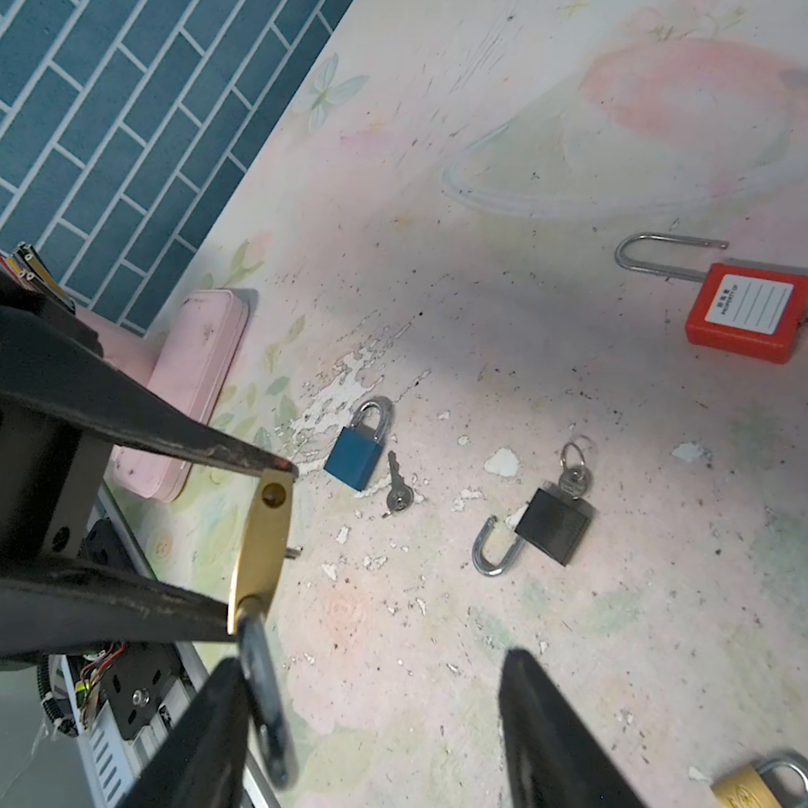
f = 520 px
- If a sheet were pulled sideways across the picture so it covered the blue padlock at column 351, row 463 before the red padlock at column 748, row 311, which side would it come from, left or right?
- Left.
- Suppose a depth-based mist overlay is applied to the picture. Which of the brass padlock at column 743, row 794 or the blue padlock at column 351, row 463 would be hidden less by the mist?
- The brass padlock.
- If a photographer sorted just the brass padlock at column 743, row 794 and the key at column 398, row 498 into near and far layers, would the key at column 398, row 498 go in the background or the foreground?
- The background.
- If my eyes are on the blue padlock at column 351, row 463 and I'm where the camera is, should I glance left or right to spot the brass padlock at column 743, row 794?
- Right.
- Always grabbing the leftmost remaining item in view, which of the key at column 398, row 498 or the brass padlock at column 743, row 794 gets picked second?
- The brass padlock.
